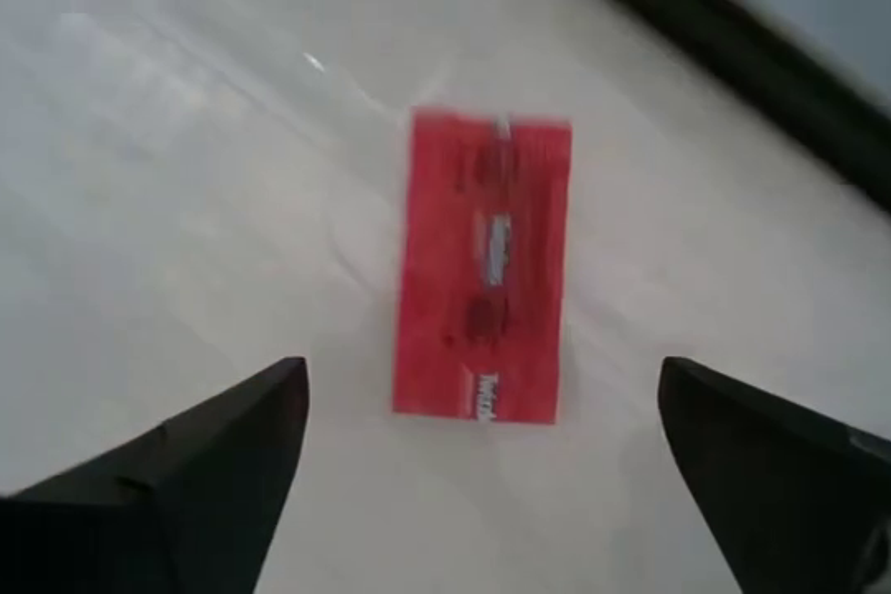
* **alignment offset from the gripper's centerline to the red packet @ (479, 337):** 0.3 centimetres to the right and 2.9 centimetres down.
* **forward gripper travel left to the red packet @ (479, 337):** 8.6 centimetres.
